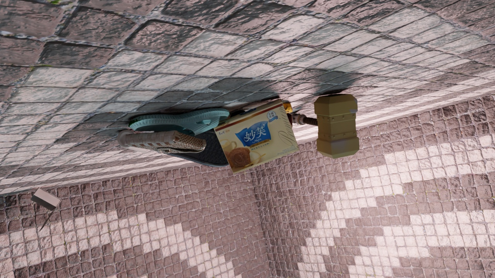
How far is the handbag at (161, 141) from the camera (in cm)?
91.8
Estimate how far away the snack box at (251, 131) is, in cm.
101.8
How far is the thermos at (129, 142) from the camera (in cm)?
110.6
